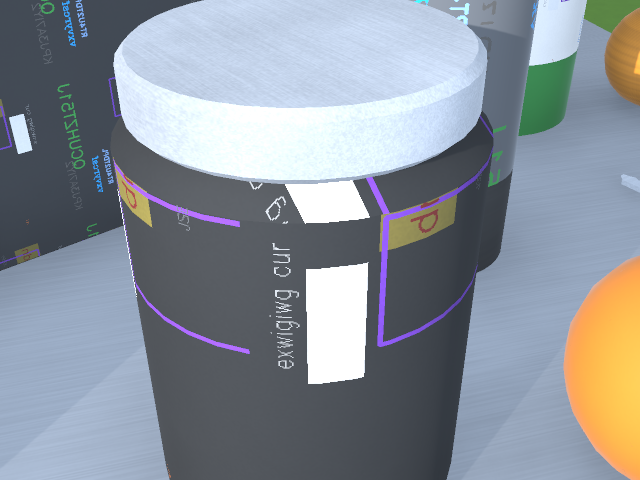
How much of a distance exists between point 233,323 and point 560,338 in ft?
0.53

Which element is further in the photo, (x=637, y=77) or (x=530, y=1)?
(x=637, y=77)

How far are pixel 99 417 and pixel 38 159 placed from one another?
0.11 meters

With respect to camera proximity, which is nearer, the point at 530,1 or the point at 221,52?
the point at 221,52

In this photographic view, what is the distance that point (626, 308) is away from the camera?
0.20 m

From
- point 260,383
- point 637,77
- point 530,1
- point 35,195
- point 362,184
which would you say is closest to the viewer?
point 362,184

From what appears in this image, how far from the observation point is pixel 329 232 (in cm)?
13.8

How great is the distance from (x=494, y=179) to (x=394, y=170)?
0.15 m

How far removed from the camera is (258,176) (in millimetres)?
135

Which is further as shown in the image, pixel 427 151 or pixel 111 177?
pixel 111 177

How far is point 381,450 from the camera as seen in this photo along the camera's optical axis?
0.573ft

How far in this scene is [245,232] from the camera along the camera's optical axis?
13.8 cm

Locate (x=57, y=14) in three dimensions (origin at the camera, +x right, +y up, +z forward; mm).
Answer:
(-97, 83, 279)

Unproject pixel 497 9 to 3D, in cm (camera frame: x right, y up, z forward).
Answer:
(5.8, 7.5, 24.5)

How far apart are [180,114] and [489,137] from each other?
0.07 meters

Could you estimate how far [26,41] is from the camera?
276 mm

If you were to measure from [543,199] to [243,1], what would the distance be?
21.6 centimetres

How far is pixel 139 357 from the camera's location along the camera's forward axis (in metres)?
0.27

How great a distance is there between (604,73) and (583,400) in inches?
13.49

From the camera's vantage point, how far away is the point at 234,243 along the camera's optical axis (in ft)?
0.46

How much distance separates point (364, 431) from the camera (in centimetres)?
16.9

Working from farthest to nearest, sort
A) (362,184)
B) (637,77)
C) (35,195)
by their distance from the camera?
(637,77) → (35,195) → (362,184)

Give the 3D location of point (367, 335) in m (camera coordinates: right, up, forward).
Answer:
(0.010, -0.019, 0.153)
